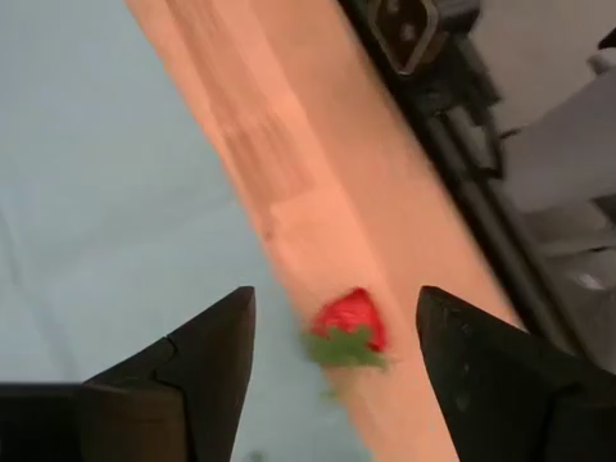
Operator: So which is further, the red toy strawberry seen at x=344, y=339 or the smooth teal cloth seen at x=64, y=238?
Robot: smooth teal cloth
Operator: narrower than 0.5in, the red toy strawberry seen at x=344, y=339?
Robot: No.
